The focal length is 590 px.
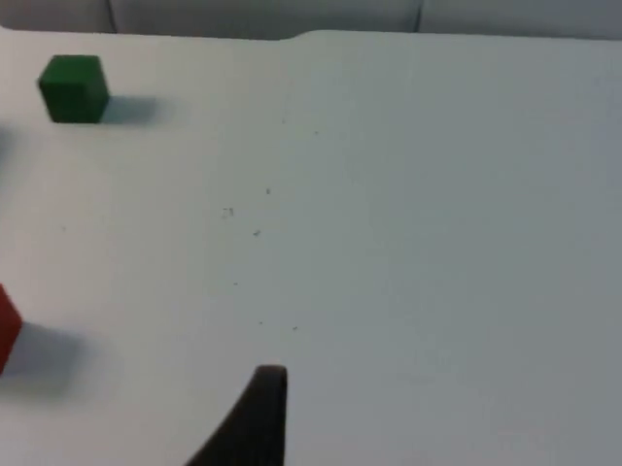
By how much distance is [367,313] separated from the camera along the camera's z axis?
1.556 ft

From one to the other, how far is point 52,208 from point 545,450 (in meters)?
0.458

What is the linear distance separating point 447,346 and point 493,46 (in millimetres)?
450

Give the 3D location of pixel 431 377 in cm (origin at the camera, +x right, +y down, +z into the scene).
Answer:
(8.9, 9.4, 43.7)

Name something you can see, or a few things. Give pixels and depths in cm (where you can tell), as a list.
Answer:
- green cube [72, 87]: 60.4 cm
- red cube [7, 325]

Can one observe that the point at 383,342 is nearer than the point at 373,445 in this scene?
No

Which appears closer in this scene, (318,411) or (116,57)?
(318,411)

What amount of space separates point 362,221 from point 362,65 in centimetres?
26.1

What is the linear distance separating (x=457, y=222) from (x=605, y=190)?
153 mm

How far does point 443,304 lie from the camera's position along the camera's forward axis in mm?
480

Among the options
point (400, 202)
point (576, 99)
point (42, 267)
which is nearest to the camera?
point (42, 267)

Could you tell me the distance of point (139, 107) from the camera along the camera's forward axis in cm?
65.7

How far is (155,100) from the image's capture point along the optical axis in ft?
2.181

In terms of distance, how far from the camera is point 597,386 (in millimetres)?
432

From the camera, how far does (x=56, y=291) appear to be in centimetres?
48.9

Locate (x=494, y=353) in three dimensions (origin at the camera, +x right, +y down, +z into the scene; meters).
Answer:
(0.139, 0.079, 0.450)

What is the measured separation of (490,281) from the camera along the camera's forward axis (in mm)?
496

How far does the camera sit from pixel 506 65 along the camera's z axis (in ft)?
2.336
